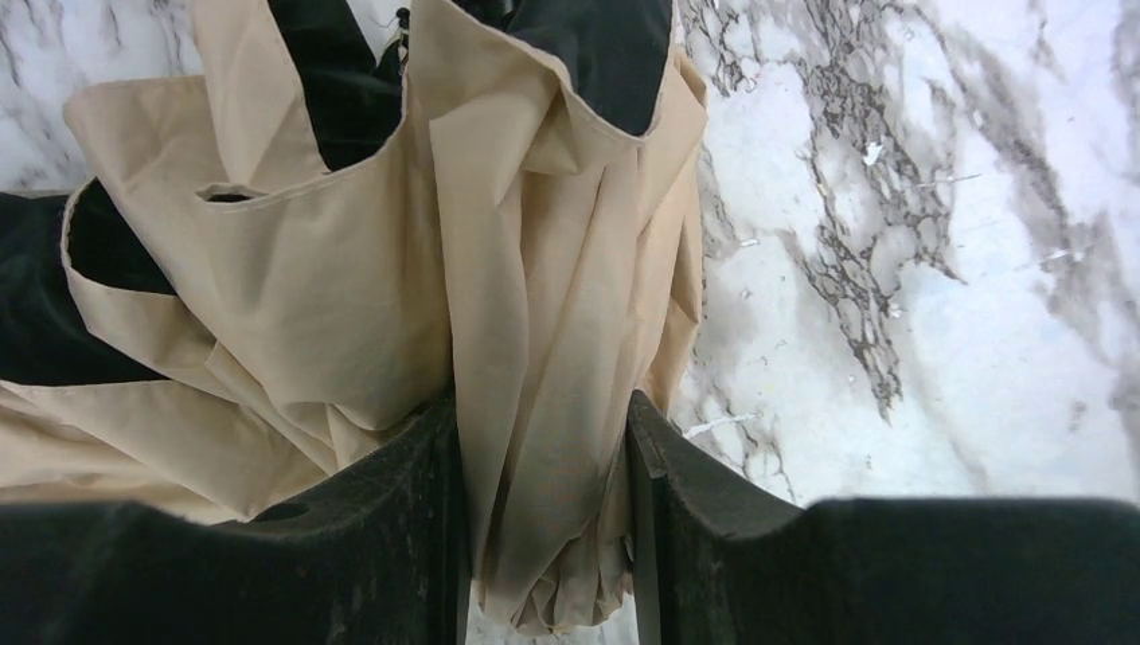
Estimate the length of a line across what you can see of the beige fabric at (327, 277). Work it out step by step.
True size ~ 12.8 cm
Edges: (133, 231), (684, 362)
Size in pixels = sqrt((684 - 133)**2 + (362 - 231)**2) = 566 px
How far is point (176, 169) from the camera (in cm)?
11.4
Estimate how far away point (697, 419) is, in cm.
18.7
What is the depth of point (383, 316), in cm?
10.4
